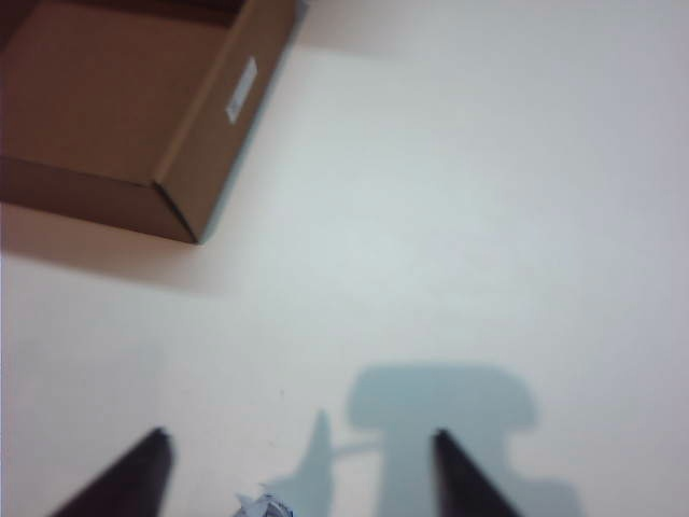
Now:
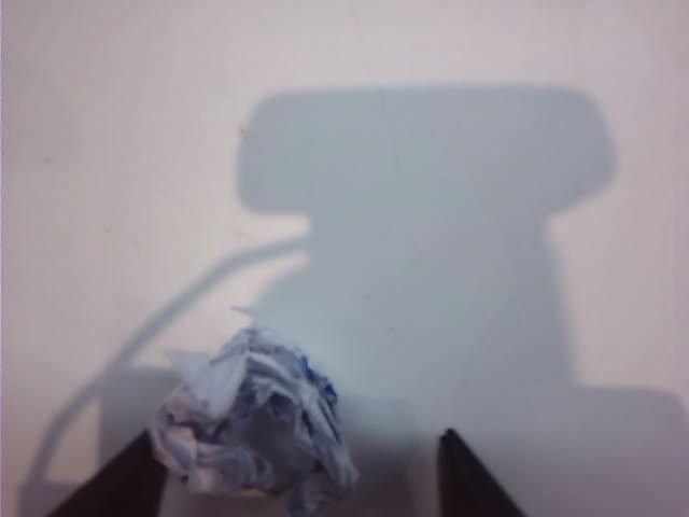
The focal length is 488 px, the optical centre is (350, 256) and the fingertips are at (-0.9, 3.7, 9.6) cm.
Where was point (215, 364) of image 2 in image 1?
[254, 504]
